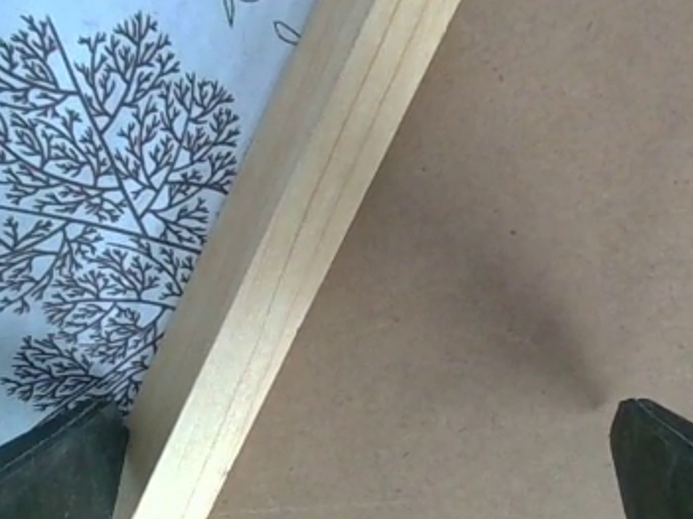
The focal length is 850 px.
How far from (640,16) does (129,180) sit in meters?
0.095

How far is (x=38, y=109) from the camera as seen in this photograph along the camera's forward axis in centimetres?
12.5

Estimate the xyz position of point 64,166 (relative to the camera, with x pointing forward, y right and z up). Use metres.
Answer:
(0.130, -0.042, 0.014)

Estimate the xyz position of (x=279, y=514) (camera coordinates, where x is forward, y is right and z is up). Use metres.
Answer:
(0.166, -0.013, -0.050)

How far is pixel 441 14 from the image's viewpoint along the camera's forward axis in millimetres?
141

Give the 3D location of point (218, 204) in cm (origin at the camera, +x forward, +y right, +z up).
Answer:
(14.7, -2.2, 0.9)

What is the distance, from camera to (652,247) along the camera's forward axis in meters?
0.172

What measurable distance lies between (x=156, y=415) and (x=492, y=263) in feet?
0.223

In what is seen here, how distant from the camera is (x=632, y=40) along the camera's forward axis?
154 millimetres

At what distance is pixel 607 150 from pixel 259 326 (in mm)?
73

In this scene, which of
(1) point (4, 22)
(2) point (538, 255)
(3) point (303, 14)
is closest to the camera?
(1) point (4, 22)

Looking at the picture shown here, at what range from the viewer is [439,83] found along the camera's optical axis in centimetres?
14.7

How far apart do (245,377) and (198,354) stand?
0.011 metres

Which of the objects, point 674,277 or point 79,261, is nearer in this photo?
point 79,261

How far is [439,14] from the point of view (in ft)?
0.462

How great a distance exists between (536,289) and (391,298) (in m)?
0.031

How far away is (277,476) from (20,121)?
80mm

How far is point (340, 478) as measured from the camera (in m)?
0.168

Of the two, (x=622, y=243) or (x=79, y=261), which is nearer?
(x=79, y=261)

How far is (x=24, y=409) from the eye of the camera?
0.468 feet

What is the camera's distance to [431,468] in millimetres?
174

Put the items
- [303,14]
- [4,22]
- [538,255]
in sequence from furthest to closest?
[538,255], [303,14], [4,22]
